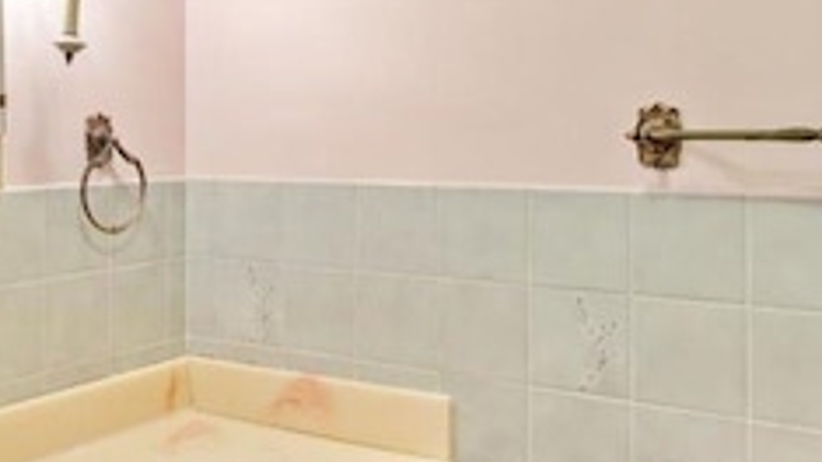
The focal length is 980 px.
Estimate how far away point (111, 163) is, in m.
1.680
